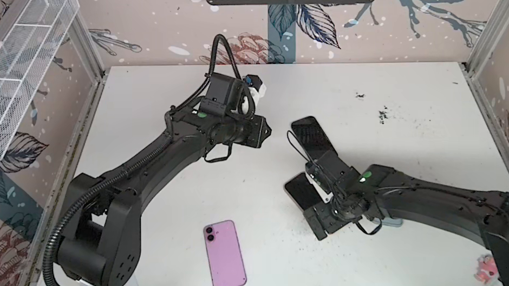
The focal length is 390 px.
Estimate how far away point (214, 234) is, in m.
0.892
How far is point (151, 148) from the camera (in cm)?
56.6
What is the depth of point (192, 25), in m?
1.149
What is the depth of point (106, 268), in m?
0.466
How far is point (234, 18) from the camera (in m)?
1.147
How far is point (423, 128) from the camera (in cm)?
109.0
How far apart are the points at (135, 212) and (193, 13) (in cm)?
76.3
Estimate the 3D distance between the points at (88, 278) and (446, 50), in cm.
114.1
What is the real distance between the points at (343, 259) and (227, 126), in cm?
42.0
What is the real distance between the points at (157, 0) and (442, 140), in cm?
87.1
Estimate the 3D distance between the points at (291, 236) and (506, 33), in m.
0.838
